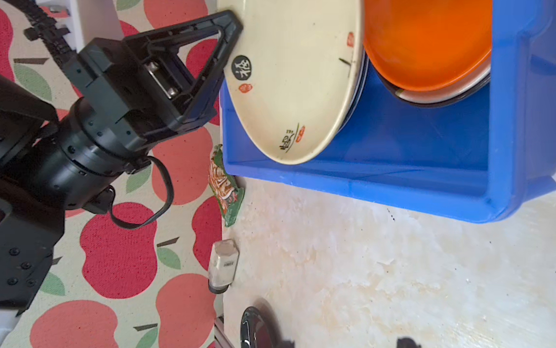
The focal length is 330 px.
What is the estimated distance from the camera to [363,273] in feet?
1.153

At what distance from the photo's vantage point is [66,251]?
2.342 ft

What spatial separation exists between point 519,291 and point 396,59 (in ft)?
0.628

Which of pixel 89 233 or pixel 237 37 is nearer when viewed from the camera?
pixel 237 37

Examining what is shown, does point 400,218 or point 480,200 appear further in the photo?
point 400,218

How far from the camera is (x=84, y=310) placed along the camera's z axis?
737mm

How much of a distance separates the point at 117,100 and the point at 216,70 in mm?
67

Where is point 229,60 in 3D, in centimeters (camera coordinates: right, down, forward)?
(-3.5, -8.4, 26.9)

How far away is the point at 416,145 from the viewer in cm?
27.3

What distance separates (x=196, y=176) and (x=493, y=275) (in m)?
0.684

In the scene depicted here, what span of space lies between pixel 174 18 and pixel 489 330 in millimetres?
789

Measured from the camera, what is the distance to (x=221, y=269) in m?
0.688

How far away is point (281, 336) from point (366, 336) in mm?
220

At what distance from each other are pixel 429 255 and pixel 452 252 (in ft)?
0.078

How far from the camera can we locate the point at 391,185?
184 millimetres

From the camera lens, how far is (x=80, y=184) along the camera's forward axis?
29.4 centimetres

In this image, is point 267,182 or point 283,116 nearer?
point 283,116

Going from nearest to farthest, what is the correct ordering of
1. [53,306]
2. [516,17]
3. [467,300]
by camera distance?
[516,17] → [467,300] → [53,306]

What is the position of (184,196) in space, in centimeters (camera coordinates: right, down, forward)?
(-20.1, 4.8, 80.1)

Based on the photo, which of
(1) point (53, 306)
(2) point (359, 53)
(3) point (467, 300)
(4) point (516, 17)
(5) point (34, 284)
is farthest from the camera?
(1) point (53, 306)

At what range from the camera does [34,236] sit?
283 mm

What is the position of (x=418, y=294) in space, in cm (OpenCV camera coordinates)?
(13.0, 10.5, 28.5)

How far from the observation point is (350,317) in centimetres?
37.5
